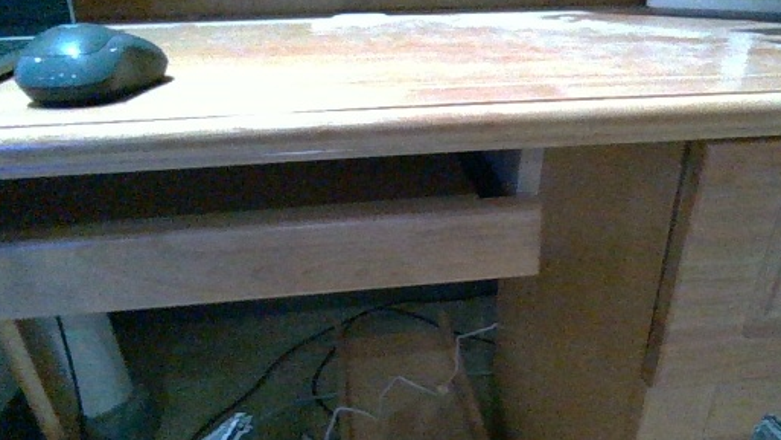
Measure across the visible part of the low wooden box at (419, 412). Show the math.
Actual size ≈ 23.7 cm
Endpoints: (341, 424), (476, 404)
Size in pixels = √((476 - 341)² + (424 - 404)²) = 136 px
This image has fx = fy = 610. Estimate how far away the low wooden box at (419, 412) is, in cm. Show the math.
Depth = focal length × actual size / size in pixels = 610 × 23.7 / 136 = 106.3 cm
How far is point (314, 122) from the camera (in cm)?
30.0
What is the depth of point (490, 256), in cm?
35.0
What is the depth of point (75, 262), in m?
0.313
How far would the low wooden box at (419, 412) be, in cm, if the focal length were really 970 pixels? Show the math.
Depth = focal length × actual size / size in pixels = 970 × 23.7 / 136 = 169.0 cm
